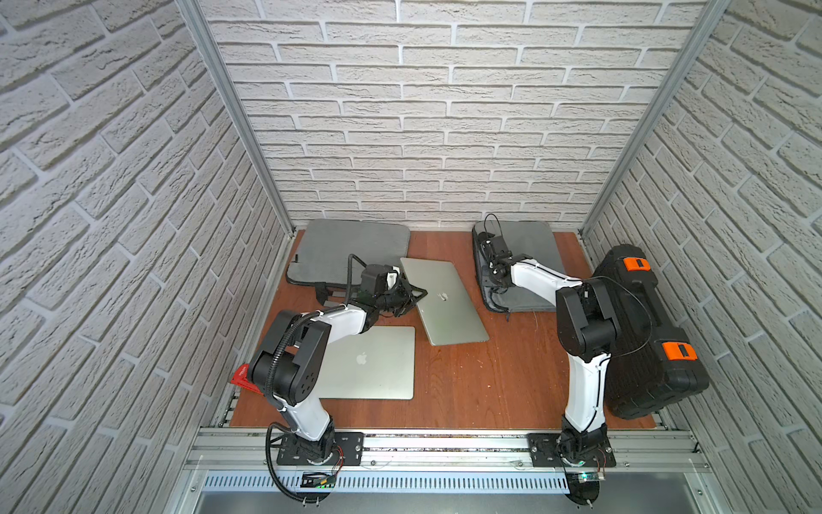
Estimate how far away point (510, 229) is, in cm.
121.9
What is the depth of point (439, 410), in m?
0.816
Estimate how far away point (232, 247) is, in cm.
89.9
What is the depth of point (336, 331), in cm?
58.3
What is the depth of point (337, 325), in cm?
59.8
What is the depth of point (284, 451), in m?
0.755
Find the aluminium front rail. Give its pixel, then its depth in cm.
(203, 457), 74.3 cm
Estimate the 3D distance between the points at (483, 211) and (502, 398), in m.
0.678
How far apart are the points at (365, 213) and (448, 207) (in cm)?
32.5
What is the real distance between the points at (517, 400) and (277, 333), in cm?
65.1
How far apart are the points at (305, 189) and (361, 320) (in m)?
0.663
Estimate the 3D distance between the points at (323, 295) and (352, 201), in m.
0.377
